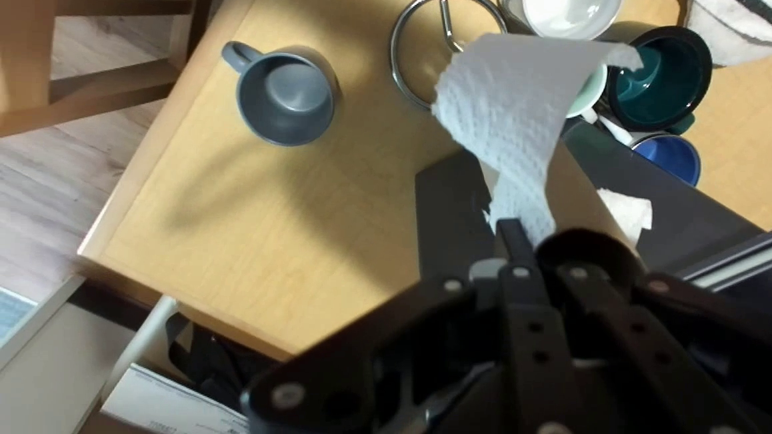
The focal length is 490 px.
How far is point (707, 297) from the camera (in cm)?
11.6
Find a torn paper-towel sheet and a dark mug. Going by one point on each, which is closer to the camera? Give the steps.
Torn paper-towel sheet: at (478, 108), depth: about 18.4 cm
Dark mug: at (653, 95), depth: about 54.4 cm
Comparison: 18.4 < 54.4
Closer to the camera: torn paper-towel sheet
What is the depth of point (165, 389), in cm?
106.4
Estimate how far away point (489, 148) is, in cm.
17.9
